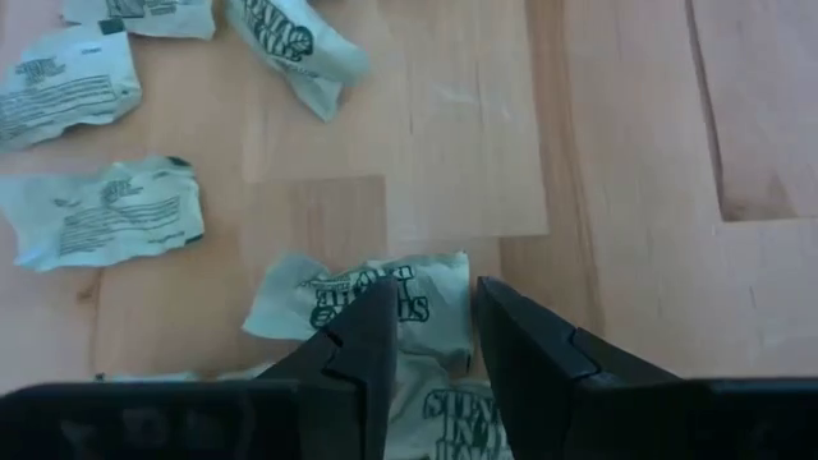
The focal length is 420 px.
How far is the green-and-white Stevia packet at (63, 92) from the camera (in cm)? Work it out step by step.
True span ≈ 2.7 cm
Edges: (47, 36), (73, 124)
Span in the image = √((73 - 47)² + (124 - 36)²) = 92 px
Distance from the camera = focal length × true span / span in the image = 420 × 2.7 / 92 = 12.3 cm
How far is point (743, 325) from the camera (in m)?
0.10
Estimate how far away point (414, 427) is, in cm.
9.7
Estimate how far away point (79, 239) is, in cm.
12.0
